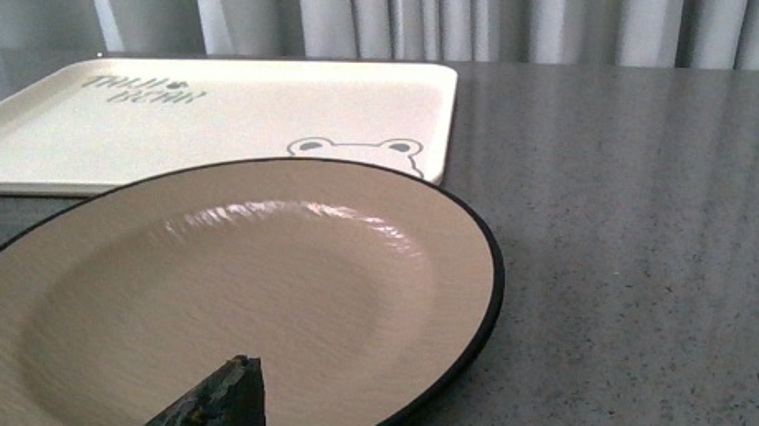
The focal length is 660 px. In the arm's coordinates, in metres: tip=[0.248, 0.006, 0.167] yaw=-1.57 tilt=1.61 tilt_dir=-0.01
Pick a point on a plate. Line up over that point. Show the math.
Plate: at (340, 271)
Where the gripper would land: below the picture
Offset right in the picture ~ -0.072 m
Offset up in the picture ~ 0.203 m
Picture right, in the arm's axes = (cos(yaw), sin(yaw)) = (cos(-1.57), sin(-1.57)) = (0.001, -1.000)
Picture up, in the arm's axes = (-sin(yaw), cos(yaw)) = (1.000, 0.001)
Move = offset right * picture right + offset up * picture up = -0.072 * (0.001, -1.000) + 0.203 * (1.000, 0.001) = (0.203, 0.072) m
New position = tip + move = (0.248, 0.006) + (0.203, 0.072) = (0.451, 0.078) m
Length of the move = sqrt(0.203**2 + 0.072**2) = 0.215 m
Already lined up (within 0.02 m)? 0.215 >= 0.02, so no
